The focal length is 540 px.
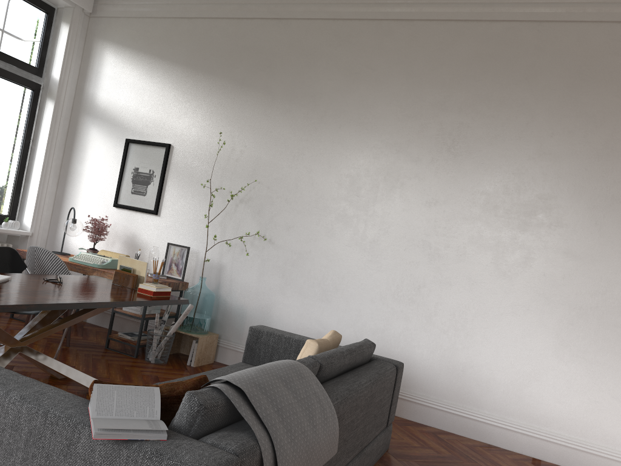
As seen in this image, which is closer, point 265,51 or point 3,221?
point 265,51

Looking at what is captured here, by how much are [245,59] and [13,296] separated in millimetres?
3667

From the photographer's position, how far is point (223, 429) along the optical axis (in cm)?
194

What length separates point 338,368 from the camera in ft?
10.1

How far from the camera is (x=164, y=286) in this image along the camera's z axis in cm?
429

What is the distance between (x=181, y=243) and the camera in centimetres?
591

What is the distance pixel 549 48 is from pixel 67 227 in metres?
5.08

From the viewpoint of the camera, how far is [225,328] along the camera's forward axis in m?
5.62

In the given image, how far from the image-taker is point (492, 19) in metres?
4.81

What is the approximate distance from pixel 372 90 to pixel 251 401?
3907 mm

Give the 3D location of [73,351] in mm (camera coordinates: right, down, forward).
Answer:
(-2190, 982, 4971)

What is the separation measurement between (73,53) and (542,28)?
17.2 feet

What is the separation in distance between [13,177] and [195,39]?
2741 millimetres

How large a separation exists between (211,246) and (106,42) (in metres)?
2.97

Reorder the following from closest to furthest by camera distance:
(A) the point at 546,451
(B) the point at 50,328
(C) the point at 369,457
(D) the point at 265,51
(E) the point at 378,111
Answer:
(C) the point at 369,457
(B) the point at 50,328
(A) the point at 546,451
(E) the point at 378,111
(D) the point at 265,51

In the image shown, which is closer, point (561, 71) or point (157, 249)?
point (561, 71)

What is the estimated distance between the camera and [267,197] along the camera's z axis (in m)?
5.56

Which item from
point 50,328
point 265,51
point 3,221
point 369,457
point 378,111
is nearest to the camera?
point 369,457

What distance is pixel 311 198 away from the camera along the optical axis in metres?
5.37

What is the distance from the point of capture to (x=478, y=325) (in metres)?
4.68

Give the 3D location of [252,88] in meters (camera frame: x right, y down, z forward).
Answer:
(-0.62, -1.66, 5.72)

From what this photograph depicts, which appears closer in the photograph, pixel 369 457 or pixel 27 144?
pixel 369 457

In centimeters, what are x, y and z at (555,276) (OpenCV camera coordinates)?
(204, 26, 448)
